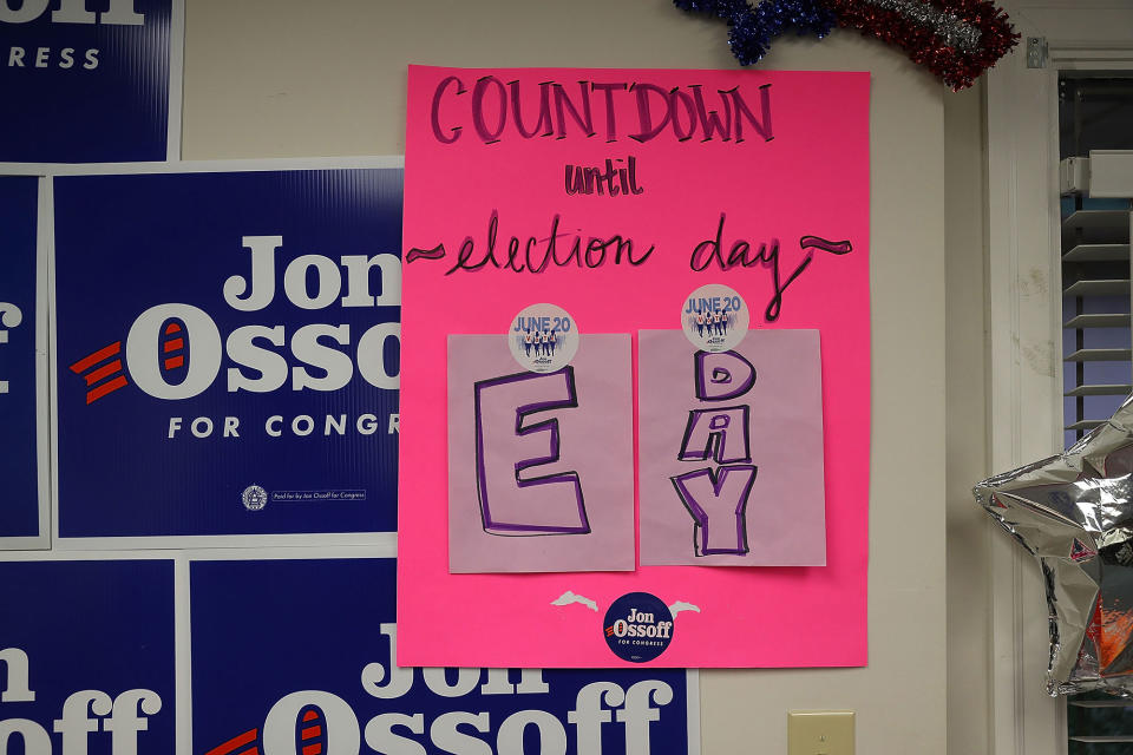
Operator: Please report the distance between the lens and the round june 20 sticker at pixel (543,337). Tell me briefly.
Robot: 118.6 cm.
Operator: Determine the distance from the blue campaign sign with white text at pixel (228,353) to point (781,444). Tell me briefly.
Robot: ~66.9 cm
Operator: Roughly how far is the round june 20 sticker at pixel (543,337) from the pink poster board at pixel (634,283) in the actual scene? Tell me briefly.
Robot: Roughly 12.7 cm.
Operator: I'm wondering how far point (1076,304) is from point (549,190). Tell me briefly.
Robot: Around 67.6 cm.
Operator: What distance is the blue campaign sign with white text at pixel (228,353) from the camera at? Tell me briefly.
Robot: Around 119.1 cm.
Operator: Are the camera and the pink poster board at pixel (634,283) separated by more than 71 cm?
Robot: yes
